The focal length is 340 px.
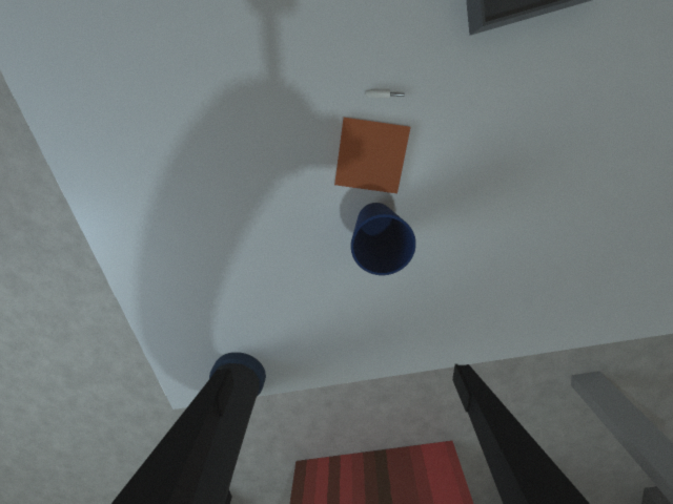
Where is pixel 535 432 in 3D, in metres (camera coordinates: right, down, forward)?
(0.932, 0.843, 1.571)

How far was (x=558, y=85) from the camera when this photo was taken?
1.314ft

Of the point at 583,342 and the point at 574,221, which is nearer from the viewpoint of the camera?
the point at 574,221

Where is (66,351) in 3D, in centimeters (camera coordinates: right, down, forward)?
(-118.3, 43.6, 147.3)

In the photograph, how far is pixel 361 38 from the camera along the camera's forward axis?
15.29 inches

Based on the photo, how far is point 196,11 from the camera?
0.383 metres

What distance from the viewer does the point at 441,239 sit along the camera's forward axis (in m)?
0.474

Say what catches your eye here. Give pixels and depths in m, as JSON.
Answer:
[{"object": "tile", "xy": [371, 154], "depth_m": 0.429}, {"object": "cup", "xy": [382, 240], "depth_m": 0.453}, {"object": "plug", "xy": [383, 93], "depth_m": 0.400}]

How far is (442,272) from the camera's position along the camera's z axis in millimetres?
492

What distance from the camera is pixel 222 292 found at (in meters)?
0.514

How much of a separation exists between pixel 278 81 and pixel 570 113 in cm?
35.9

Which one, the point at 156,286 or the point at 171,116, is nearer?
the point at 171,116

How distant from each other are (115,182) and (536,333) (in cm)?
65.7

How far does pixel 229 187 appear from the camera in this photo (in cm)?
45.5

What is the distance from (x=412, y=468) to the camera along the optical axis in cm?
151.5

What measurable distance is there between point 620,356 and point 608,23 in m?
1.526

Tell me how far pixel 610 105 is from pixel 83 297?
1.712m

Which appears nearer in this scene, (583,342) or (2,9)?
(2,9)
